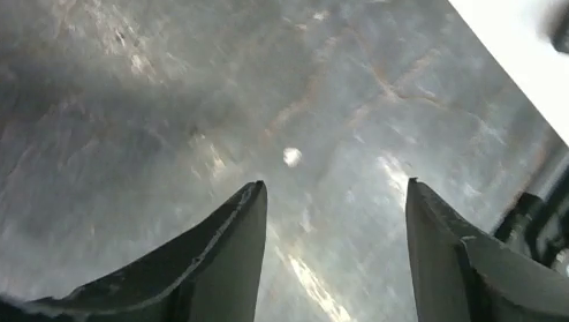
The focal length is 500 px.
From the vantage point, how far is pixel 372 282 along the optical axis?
249 mm

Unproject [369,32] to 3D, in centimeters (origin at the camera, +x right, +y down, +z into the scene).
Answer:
(3.5, -5.3, 20.2)

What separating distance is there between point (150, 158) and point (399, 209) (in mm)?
130

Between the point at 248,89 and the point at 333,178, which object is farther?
the point at 333,178

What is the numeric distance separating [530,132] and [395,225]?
12.4cm

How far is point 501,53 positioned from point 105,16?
0.373 ft

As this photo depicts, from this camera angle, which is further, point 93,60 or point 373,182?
point 373,182

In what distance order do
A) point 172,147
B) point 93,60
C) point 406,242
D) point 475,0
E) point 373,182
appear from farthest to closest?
point 406,242
point 373,182
point 172,147
point 93,60
point 475,0

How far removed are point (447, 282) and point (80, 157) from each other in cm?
11.3

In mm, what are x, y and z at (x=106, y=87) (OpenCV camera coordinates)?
(-52, -22, 151)

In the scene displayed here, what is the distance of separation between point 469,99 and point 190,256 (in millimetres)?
205

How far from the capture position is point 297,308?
0.732 ft

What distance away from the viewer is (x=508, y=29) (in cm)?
12.9

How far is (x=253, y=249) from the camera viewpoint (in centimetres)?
12.2

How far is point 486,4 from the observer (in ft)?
0.411

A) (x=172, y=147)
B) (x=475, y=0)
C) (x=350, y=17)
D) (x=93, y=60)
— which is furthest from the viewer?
(x=350, y=17)

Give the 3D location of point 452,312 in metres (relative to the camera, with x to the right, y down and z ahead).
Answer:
(0.029, 0.026, 0.084)

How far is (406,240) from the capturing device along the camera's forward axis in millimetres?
255

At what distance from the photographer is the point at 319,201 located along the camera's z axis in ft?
0.698

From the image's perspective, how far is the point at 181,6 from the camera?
0.513ft

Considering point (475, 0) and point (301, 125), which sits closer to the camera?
point (475, 0)

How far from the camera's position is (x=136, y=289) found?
0.246ft
